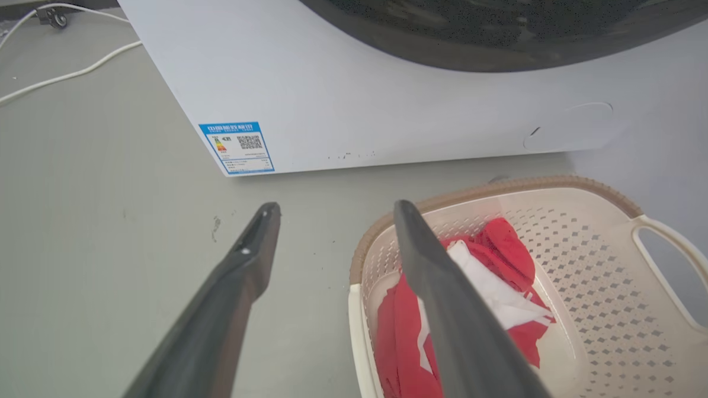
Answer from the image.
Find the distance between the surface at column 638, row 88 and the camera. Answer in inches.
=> 14.5 inches
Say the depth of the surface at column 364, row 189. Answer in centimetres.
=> 47.6 centimetres
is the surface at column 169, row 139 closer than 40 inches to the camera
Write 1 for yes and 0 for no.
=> 1
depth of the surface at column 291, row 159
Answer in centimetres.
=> 42.8 centimetres
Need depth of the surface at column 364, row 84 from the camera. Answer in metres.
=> 0.317 metres
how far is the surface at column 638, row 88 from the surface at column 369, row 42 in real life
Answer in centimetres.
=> 38.7 centimetres
